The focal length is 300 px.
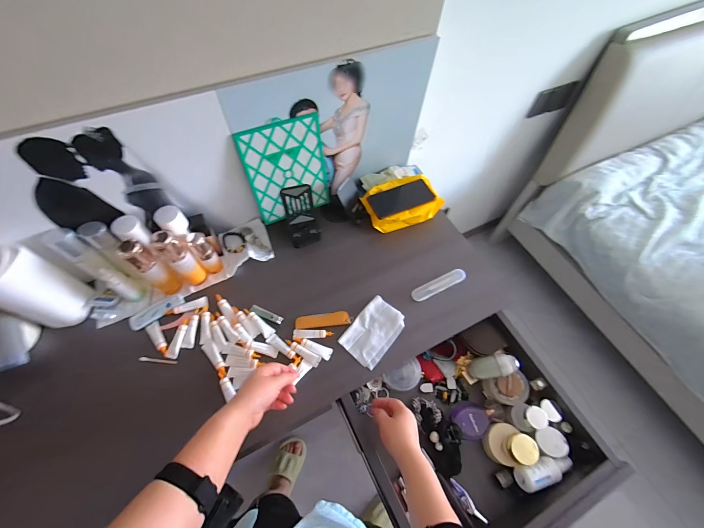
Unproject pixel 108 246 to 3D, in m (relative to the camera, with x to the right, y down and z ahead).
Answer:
(-0.486, -0.035, 0.599)

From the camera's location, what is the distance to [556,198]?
1.234 m

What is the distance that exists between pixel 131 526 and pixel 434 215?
0.771 meters

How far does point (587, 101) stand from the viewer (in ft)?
3.395

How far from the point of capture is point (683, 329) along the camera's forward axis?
3.439 feet

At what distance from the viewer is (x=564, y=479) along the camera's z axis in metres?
0.586

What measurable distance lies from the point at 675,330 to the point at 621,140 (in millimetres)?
833

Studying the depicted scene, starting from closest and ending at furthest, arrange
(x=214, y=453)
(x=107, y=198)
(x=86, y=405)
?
(x=214, y=453)
(x=107, y=198)
(x=86, y=405)

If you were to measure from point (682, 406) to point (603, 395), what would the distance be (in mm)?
319

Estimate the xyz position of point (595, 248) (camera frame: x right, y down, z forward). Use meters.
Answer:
(0.954, -0.061, 1.174)

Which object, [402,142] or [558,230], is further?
[558,230]

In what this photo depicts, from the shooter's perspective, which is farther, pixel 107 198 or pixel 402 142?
pixel 402 142

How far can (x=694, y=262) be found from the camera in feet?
3.561

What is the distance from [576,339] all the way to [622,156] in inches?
33.39

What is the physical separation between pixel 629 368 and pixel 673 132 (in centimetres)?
113.2

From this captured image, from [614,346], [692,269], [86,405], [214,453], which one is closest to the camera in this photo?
[214,453]

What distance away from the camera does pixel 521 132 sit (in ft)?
4.080

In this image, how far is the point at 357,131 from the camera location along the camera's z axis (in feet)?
2.257

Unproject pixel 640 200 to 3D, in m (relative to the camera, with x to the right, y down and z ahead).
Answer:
(1.163, -0.257, 1.208)

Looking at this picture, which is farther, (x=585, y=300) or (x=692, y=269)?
(x=585, y=300)

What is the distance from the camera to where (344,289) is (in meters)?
0.694

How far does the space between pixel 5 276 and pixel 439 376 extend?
81.8 centimetres

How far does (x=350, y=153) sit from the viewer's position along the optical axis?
732 millimetres
